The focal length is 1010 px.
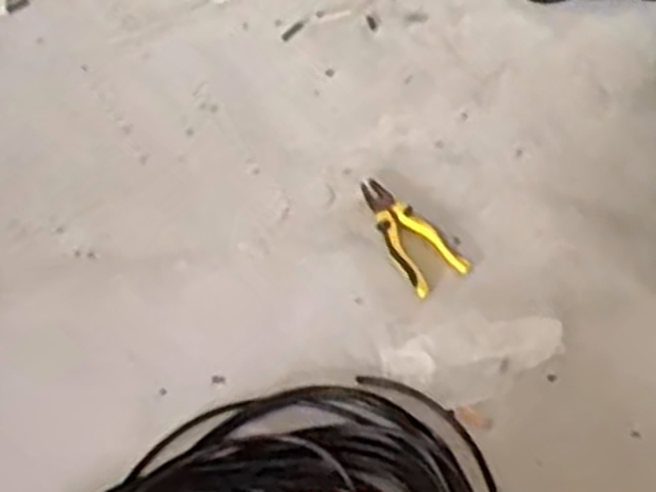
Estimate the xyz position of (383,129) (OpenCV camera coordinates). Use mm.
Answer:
(75, -158, 1365)

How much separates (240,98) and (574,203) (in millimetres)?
492

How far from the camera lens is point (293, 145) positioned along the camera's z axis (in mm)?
1383

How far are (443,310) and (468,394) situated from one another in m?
0.11

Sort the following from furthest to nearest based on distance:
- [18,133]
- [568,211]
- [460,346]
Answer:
[18,133] → [568,211] → [460,346]

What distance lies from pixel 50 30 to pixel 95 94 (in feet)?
0.41

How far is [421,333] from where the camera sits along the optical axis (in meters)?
1.15

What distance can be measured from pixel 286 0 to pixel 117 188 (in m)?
0.40

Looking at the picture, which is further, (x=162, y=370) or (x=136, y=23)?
(x=136, y=23)

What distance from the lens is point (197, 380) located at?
117.7cm

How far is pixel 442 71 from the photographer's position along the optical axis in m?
1.43

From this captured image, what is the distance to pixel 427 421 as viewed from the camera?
43.20 inches

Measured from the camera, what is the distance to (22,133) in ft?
4.68

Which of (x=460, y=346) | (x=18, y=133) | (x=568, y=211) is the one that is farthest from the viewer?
(x=18, y=133)

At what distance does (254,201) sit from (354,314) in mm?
217

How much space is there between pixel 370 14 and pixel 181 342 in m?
0.59

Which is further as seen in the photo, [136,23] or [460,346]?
[136,23]

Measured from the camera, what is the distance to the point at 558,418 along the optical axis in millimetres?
1097

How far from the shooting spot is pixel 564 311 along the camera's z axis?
46.12 inches

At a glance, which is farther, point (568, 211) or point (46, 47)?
point (46, 47)

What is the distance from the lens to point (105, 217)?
4.290 feet

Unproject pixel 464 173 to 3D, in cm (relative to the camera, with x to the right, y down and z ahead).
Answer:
(18.0, -9.6, 132.4)

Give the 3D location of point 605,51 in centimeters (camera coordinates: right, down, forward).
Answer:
(38.6, -27.1, 137.9)
